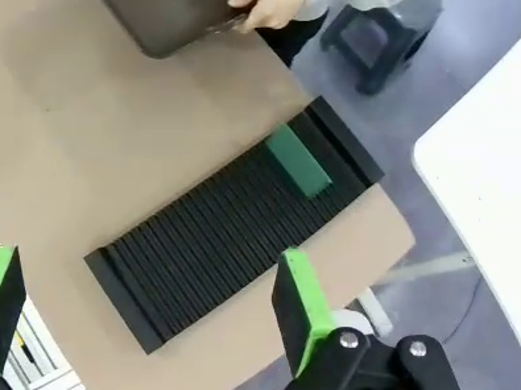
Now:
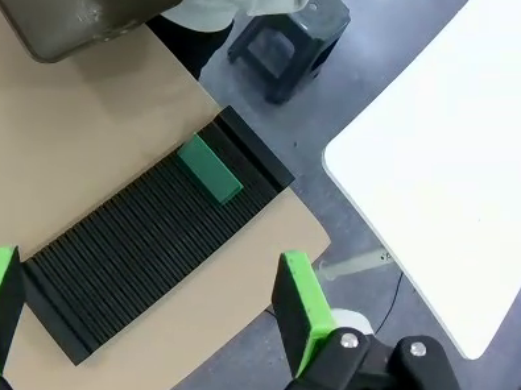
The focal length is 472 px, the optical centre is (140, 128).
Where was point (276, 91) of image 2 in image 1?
[368, 82]
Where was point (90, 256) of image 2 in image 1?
[171, 245]
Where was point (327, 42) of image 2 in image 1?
[420, 32]
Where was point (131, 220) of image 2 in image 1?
[214, 210]
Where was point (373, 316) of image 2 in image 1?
[449, 319]
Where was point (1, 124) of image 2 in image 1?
[88, 108]
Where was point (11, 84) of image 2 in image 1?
[98, 68]
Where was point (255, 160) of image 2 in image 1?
[344, 153]
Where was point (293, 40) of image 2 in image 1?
[386, 28]
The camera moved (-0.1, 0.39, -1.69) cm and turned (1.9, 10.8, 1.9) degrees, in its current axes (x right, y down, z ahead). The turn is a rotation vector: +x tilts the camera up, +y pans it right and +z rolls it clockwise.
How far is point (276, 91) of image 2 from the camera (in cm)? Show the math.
Same point in image 1: (368, 82)
Lens distortion: too large to triangulate
Depth ≈ 184.6 cm
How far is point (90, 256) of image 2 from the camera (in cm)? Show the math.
Same point in image 1: (171, 245)
Lens distortion: small
Without the rotation = (171, 245) rotated by (-1.9, -10.8, -1.9) degrees = (86, 263)
Shift in y = 263 - 256 = 7 px, too small to triangulate
Depth ≈ 72.8 cm
